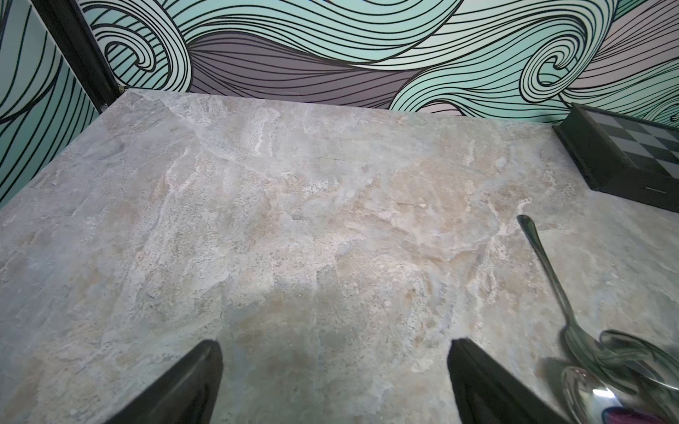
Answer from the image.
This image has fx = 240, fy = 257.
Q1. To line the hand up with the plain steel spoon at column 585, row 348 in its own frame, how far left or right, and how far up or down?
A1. 0.194m to the right; 0.081m down

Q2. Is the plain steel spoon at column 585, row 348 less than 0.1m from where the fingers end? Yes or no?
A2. no

